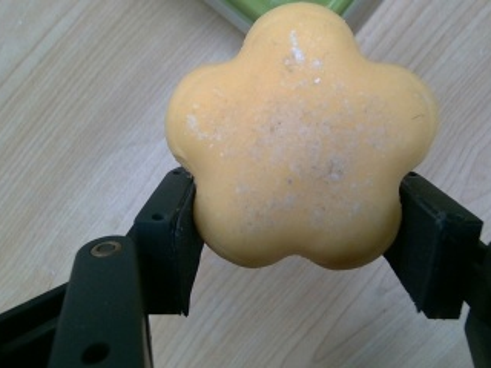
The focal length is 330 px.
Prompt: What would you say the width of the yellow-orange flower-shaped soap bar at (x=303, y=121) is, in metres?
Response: 0.063 m.

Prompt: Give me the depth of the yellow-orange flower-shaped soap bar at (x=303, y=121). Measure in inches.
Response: 2.9 in.

